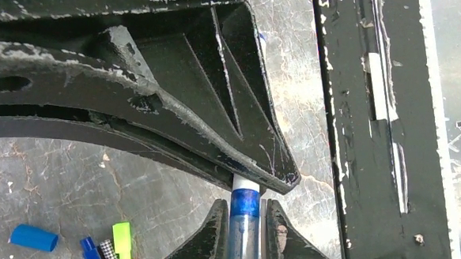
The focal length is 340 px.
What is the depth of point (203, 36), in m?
0.12
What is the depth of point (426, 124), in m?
0.36
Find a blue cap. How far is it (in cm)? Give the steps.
Location: (30, 237)
Opposite edges: (11, 232), (56, 243)
Size in pixels = sqrt((56 - 11)^2 + (243 - 232)^2) = 46 px
True size: about 3.5 cm
Depth = focal length * true size / size in pixels = 340 * 3.5 / 46 = 25.9 cm
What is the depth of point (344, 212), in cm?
33.7
